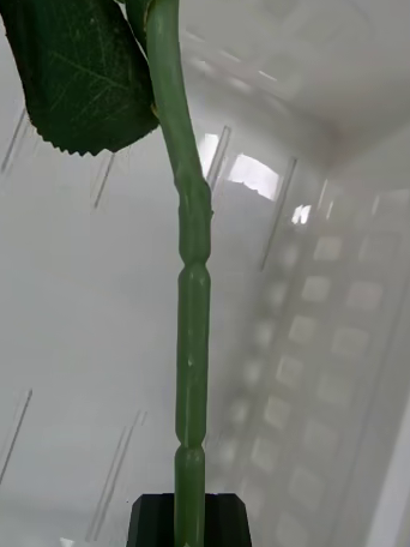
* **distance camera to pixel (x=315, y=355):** 267 millimeters.
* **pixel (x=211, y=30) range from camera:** 247 millimeters.
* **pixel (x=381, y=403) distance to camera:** 223 millimeters.
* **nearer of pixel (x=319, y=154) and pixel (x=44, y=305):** Pixel (x=44, y=305).
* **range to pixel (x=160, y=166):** 272 millimeters.
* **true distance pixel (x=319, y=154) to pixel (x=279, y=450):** 183 millimeters.
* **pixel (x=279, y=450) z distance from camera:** 267 millimeters.
